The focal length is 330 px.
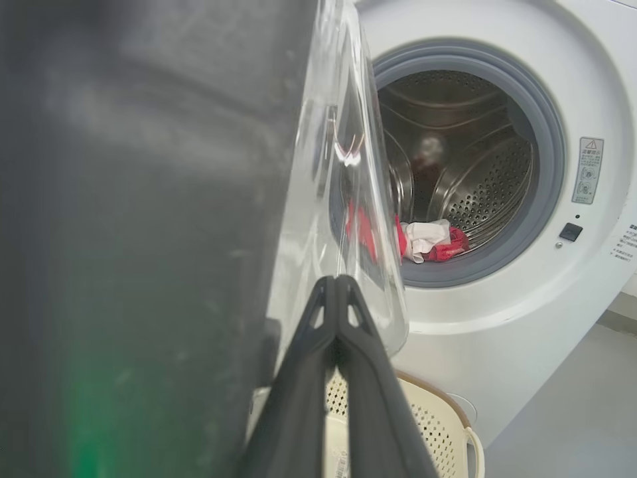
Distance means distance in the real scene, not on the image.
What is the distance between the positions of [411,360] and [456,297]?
14.3 cm

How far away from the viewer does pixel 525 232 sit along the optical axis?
1.426 feet

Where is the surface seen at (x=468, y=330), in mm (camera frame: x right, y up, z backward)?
(243, -148, -498)

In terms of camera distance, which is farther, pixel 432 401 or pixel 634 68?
pixel 432 401

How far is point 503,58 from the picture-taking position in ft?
1.231

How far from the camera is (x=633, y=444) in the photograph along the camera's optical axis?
0.689 metres

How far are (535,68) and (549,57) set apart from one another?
0.018 metres

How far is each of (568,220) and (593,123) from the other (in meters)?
0.124

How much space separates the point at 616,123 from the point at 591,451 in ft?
2.431

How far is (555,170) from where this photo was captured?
397 millimetres

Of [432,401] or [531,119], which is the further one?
[432,401]

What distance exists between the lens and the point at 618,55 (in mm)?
322

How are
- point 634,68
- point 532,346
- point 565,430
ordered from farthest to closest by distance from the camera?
point 565,430 > point 532,346 > point 634,68

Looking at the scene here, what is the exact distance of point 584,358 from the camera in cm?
96.0

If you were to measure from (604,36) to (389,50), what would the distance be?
0.232m

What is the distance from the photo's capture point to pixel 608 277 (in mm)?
404

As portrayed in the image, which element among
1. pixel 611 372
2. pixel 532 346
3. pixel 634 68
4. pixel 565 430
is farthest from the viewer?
pixel 611 372

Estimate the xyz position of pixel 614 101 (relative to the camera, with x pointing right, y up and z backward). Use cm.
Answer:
(34.0, 16.0, -34.7)

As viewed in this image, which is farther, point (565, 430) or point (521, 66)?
point (565, 430)

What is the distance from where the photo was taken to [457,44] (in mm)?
385

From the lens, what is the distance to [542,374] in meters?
0.484

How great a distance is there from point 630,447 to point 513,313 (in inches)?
25.19

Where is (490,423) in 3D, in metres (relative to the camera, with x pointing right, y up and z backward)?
(0.319, -0.343, -0.555)
